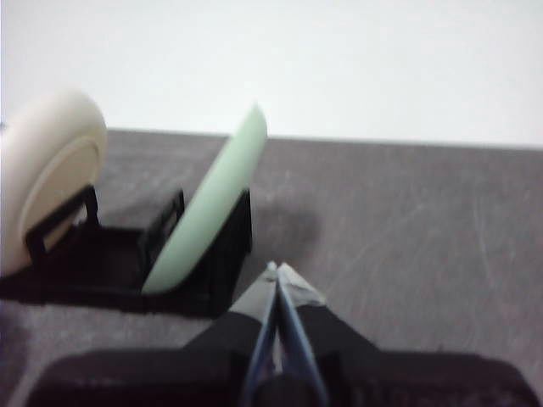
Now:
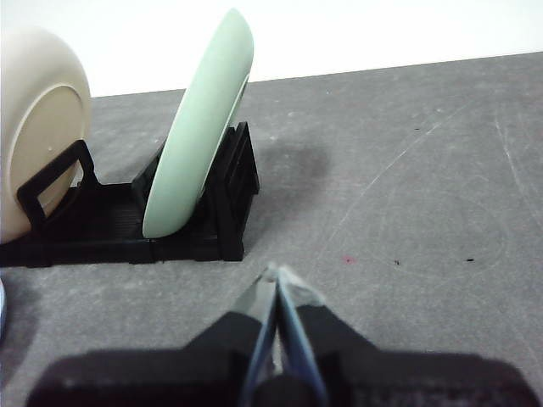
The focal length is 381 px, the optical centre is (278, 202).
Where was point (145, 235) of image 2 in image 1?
[144, 291]
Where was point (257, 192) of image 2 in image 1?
[249, 254]
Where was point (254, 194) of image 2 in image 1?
[247, 255]
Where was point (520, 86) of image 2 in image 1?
[499, 178]
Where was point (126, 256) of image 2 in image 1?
[119, 304]
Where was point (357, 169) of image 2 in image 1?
[345, 241]
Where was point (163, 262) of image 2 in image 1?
[153, 314]
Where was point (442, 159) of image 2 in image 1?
[423, 243]
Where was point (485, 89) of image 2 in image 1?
[467, 177]
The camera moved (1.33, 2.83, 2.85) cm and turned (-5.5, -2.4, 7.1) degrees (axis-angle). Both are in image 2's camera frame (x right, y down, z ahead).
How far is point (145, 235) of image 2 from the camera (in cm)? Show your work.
Match in image 1: (144, 291)
Lens distortion: small
Without the rotation = (144, 291) rotated by (5.5, 2.4, -7.1) degrees = (173, 267)
Parallax in y = 267 − 235 = 32 px
Pixels from centre = 267 − 202 = 65 px
Depth = (focal length × move down − pixels from centre × move ahead) ÷ parallax = (381 × 2.83 − 65 × 2.85) ÷ 32 = (1078.23 − 185.25) ÷ 32 = 892.98 ÷ 32 = 27.9 cm
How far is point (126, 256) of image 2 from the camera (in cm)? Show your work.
Match in image 1: (119, 304)
Lens distortion: small
Without the rotation = (119, 304) rotated by (5.5, 2.4, -7.1) degrees = (152, 282)
Parallax in x = 152 − 126 = 26 px
Pixels from centre = 152 − 278 = -126 px
Depth = (focal length × move right − pixels from centre × move ahead) ÷ parallax = (381 × 1.33 − (-126) × 2.85) ÷ 26 = (506.73 − (-359.1)) ÷ 26 = 865.83 ÷ 26 = 33.3 cm
